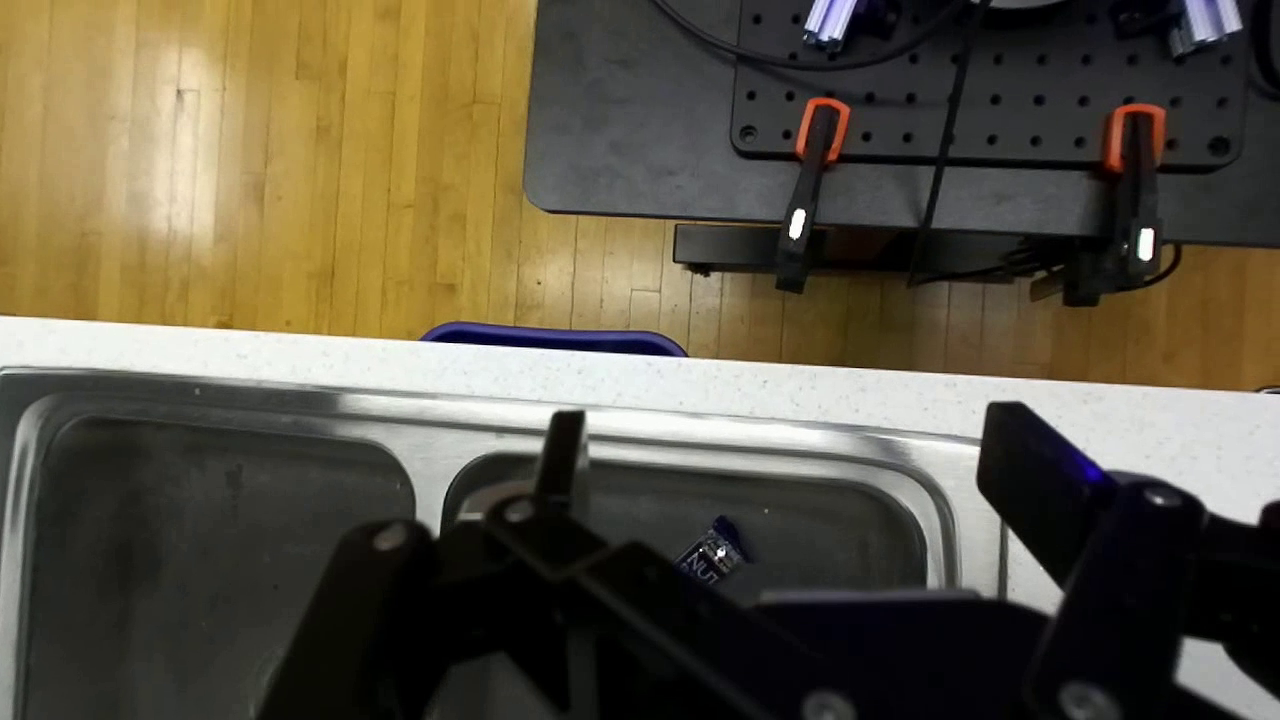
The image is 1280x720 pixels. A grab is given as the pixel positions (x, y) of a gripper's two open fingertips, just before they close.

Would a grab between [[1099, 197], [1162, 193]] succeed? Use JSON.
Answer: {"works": true}

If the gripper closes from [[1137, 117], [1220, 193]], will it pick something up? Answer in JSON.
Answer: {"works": false, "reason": "slips"}

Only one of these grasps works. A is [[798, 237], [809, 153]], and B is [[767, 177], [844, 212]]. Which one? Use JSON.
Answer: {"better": "B", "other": "too_narrow"}

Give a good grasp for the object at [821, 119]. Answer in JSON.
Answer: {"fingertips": [[778, 186], [831, 199]]}

